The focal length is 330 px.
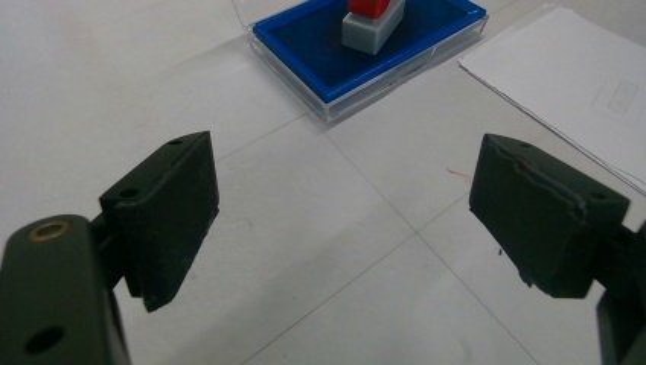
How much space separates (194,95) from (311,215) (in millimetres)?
111

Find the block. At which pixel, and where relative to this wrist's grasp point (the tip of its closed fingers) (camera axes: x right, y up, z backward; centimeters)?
(369,25), offset (2.2, 8.6, -8.1)

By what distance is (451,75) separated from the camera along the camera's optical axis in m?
0.209

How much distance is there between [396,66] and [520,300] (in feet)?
0.452

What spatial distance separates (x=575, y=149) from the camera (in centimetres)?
17.7

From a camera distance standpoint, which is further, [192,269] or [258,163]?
[258,163]

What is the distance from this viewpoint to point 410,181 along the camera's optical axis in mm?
169

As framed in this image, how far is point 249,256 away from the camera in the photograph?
0.149 m

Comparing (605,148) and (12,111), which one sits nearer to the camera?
(605,148)

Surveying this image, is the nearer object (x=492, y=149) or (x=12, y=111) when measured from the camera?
(x=492, y=149)

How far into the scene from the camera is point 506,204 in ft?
0.283

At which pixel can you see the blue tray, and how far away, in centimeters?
(325, 64), 19.6 centimeters

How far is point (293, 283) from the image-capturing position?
143 mm

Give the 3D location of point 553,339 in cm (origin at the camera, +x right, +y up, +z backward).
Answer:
(9.2, -6.2, -13.0)

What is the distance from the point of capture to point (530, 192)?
0.078 m

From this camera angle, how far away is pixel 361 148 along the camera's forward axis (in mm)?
181

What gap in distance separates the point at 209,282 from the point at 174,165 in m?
0.079

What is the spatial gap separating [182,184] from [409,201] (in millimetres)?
113

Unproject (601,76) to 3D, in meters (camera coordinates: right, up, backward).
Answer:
(0.173, 0.066, -0.204)
